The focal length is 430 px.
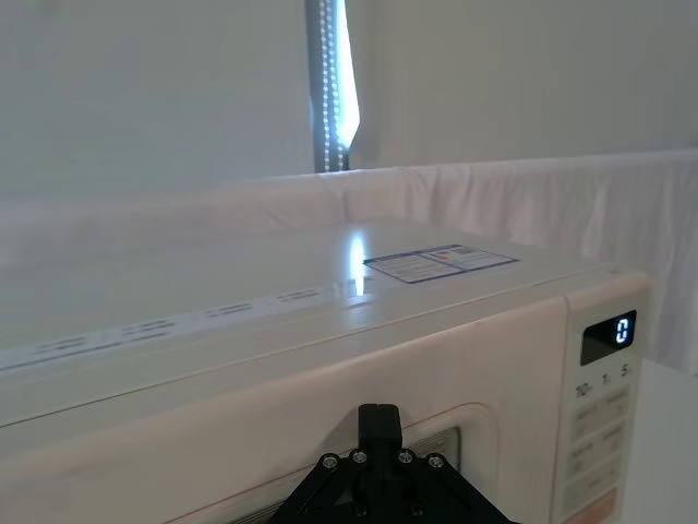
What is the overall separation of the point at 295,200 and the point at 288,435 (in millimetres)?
370

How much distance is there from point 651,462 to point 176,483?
477mm

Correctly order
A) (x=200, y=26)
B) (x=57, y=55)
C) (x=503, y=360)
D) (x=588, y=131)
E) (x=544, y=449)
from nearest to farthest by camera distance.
(x=503, y=360), (x=544, y=449), (x=57, y=55), (x=200, y=26), (x=588, y=131)

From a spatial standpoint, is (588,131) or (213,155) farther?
(588,131)

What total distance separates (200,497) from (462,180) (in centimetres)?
54.3

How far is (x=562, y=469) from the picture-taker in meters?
0.254

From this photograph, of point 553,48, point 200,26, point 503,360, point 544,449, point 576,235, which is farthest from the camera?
point 553,48

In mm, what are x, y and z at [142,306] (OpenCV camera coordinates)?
(-119, 26, 244)

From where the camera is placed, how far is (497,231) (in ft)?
2.151

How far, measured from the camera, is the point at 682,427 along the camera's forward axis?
0.483 meters

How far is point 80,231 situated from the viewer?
403mm

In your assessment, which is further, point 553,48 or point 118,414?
point 553,48

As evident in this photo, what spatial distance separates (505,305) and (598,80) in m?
1.117

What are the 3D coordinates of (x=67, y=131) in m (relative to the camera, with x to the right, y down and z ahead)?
(-0.401, -0.182, 0.601)

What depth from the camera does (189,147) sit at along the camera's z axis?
0.676 meters

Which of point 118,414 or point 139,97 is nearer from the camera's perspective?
point 118,414

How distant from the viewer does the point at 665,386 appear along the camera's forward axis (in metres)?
0.563

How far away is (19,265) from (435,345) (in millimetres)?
388

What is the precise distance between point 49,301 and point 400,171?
0.420 m

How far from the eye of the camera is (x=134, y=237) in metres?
0.424

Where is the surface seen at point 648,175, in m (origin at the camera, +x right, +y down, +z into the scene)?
(0.556, -0.162, 0.806)

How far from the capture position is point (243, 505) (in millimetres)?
156

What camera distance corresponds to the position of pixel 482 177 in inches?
24.59
